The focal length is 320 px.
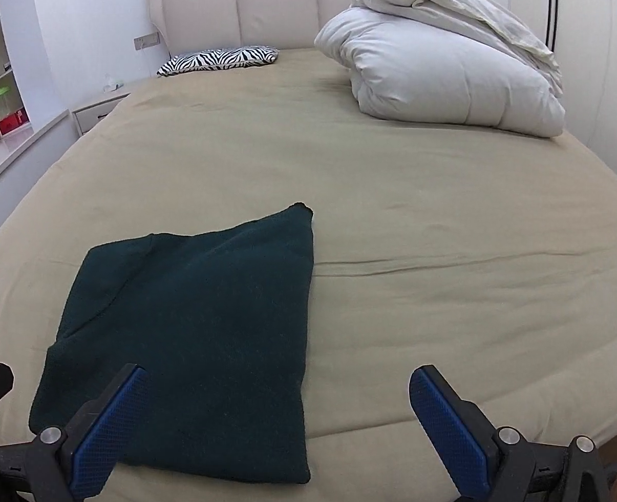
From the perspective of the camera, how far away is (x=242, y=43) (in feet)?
5.019

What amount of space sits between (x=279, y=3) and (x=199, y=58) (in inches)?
23.16

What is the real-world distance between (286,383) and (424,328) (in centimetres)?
14.9

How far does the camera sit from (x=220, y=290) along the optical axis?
26.8 cm

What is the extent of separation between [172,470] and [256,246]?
0.226 metres

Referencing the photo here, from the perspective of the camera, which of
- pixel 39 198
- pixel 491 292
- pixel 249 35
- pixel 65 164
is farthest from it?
pixel 249 35

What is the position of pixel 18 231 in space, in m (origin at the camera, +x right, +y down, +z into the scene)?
(-0.548, -0.052, 0.413)

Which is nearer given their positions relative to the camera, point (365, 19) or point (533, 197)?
point (533, 197)

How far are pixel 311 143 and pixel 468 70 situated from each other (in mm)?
397

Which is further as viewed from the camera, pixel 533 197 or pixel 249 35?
pixel 249 35

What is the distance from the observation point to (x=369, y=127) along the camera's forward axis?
65.1 centimetres

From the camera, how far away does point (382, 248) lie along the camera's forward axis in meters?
0.368

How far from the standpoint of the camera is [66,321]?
23.5 cm

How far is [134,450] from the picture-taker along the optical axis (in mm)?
171

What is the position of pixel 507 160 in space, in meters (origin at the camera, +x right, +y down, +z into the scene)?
(0.429, -0.200, 0.561)

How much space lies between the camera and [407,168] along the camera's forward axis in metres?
0.515

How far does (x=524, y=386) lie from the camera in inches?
9.21

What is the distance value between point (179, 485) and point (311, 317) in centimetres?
19.1

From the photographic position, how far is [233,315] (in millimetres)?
249

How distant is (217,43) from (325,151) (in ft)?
5.026

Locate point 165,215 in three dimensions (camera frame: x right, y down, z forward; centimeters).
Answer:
(-20.3, -5.3, 41.7)

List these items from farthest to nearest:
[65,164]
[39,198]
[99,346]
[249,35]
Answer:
[249,35] → [65,164] → [39,198] → [99,346]

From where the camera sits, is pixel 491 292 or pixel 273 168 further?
pixel 273 168
